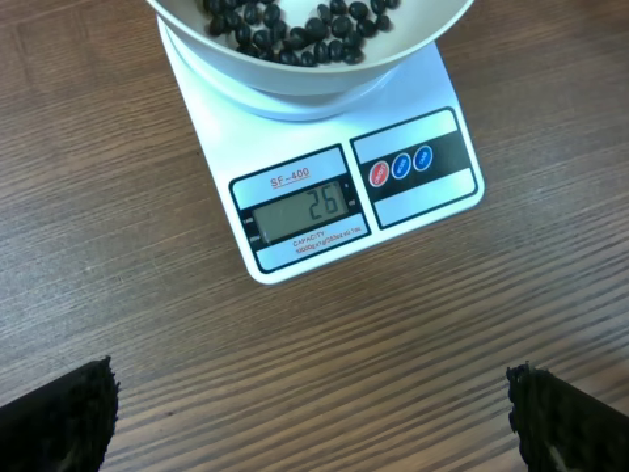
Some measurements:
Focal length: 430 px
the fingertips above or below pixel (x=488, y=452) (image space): Above
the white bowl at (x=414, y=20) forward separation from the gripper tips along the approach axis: 176 mm
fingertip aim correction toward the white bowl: Right: 48 mm and up: 76 mm
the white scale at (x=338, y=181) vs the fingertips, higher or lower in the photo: Higher
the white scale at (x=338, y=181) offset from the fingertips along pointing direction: 161 mm
